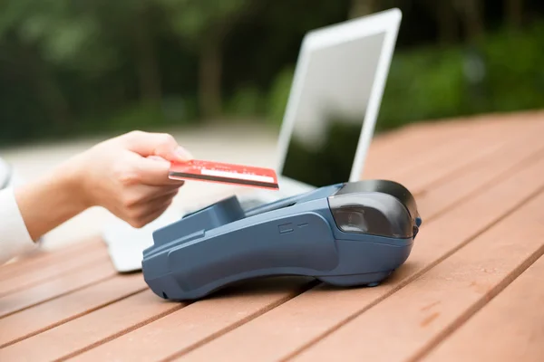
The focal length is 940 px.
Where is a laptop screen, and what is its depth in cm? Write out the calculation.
Location: (332, 111)
Edges: (308, 184), (357, 39)
Size in the image = √((357 − 308)² + (184 − 39)²) = 153 px
Actual size ≈ 15.8 cm
Depth = focal length × actual size ÷ size in the image = 940 × 15.8 ÷ 153 = 97.1 cm
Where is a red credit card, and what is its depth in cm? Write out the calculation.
Location: (224, 174)
Edges: (170, 168), (276, 179)
Size in the image = √((276 − 170)² + (179 − 168)²) = 107 px
Actual size ≈ 7.5 cm
Depth = focal length × actual size ÷ size in the image = 940 × 7.5 ÷ 107 = 65.9 cm
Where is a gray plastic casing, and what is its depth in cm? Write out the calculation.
Location: (286, 240)
Edges: (142, 261), (420, 221)
Size in the image = √((420 − 142)² + (261 − 221)²) = 281 px
Actual size ≈ 19.5 cm
Depth = focal length × actual size ÷ size in the image = 940 × 19.5 ÷ 281 = 65.2 cm
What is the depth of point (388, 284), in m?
0.657
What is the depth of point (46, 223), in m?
0.737
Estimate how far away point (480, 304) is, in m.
0.599
